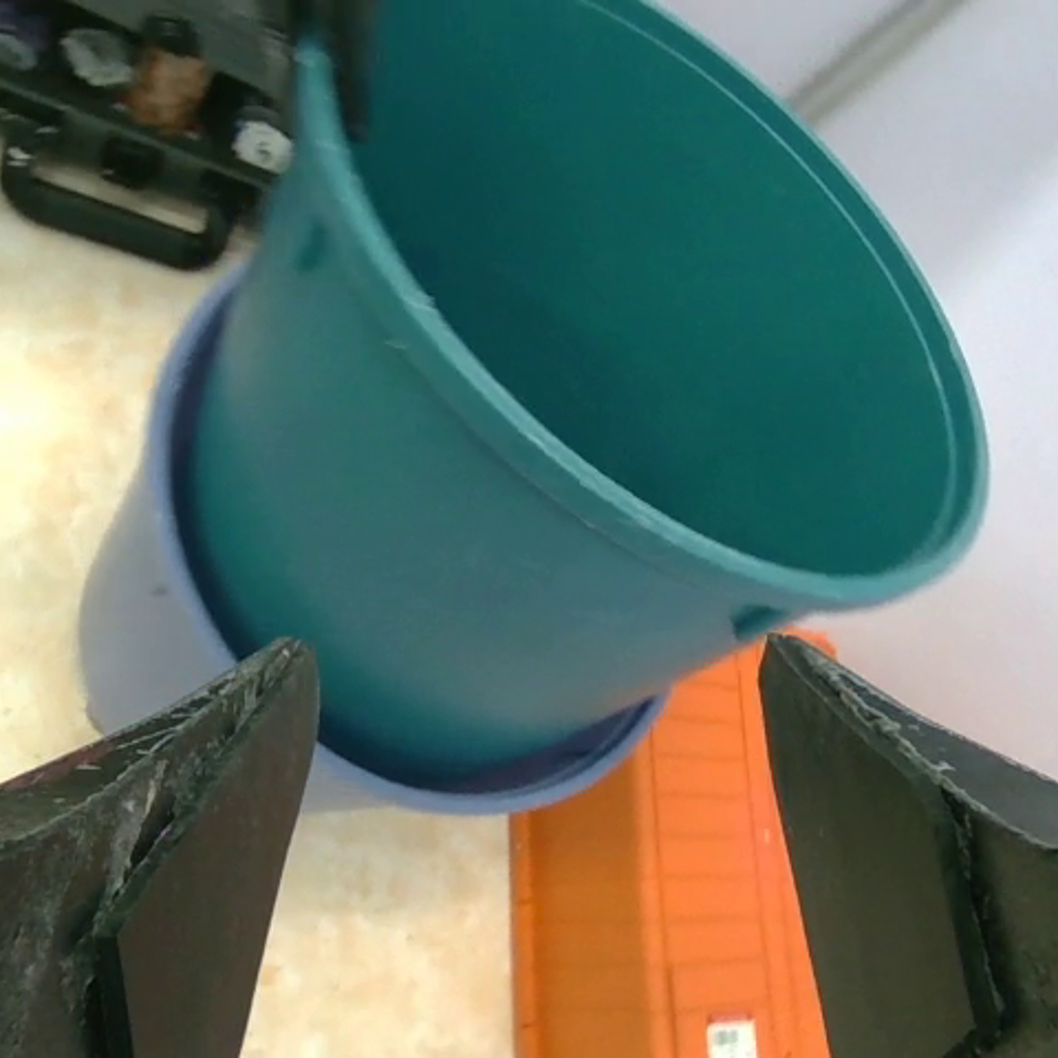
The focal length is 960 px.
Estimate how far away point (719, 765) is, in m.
0.653
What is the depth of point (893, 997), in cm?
9.5
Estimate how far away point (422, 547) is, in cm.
25.0
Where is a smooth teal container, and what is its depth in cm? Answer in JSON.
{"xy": [505, 265], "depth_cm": 40.4}
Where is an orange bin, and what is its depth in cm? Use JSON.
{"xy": [655, 931], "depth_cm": 57.8}
